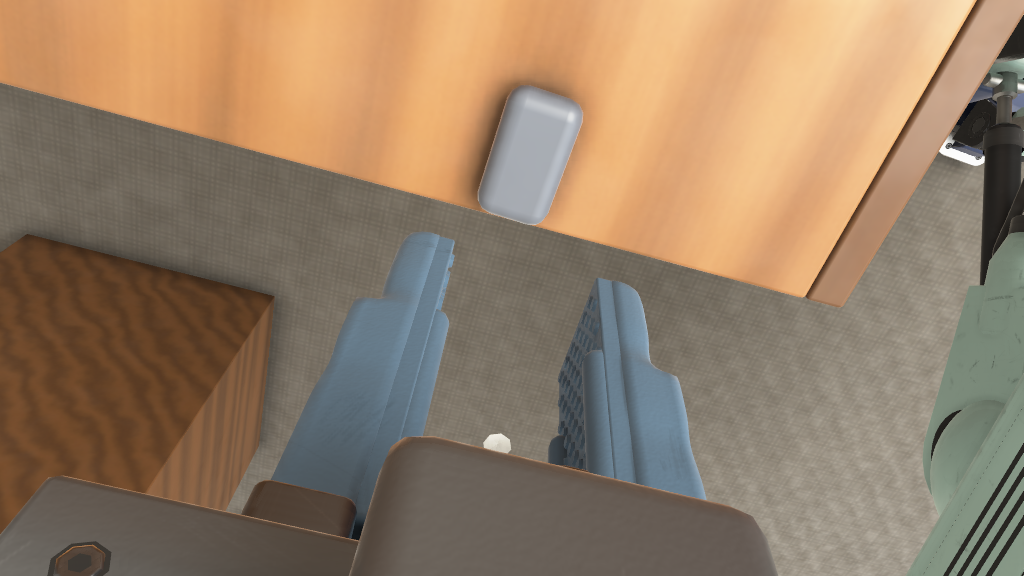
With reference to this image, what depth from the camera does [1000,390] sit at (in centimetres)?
50.4

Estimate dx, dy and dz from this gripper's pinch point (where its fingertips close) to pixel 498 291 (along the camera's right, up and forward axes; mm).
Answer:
(-21, -1, 978)

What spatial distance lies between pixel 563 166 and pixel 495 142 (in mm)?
23

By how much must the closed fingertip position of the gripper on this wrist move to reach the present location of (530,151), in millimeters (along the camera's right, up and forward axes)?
(6, 48, 66)

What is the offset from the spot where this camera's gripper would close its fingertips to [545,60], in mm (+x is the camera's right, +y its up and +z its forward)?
(11, 76, 63)

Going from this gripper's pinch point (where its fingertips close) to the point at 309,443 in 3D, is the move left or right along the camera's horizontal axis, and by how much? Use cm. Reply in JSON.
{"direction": "left", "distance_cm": 2.6}

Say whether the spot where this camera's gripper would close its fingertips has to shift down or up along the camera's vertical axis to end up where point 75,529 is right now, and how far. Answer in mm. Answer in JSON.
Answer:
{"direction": "down", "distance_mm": 17}

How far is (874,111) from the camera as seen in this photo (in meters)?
0.223

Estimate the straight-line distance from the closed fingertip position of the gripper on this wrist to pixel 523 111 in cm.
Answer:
8.4

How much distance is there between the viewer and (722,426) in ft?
4.114

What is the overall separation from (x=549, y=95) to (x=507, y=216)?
0.042 m

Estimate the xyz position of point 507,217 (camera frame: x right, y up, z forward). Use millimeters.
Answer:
(-2, 24, 239)

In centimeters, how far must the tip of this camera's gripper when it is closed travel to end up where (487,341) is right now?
103.4

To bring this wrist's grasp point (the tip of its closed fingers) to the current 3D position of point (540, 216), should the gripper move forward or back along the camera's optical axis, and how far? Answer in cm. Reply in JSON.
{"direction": "forward", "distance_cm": 7.8}

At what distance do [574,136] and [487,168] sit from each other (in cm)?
3.0

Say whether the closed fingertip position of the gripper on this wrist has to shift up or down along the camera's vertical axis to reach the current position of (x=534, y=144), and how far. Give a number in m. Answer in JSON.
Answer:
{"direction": "up", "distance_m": 0.050}

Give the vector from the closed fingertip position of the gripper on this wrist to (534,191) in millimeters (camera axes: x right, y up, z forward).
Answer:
(8, 36, 73)

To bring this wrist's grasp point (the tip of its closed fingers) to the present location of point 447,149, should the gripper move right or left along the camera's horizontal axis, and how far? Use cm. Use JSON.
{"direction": "left", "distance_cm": 2.1}

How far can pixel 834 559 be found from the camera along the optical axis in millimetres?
1415

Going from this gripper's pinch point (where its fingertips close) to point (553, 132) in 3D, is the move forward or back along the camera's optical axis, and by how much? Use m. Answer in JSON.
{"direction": "forward", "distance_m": 0.062}
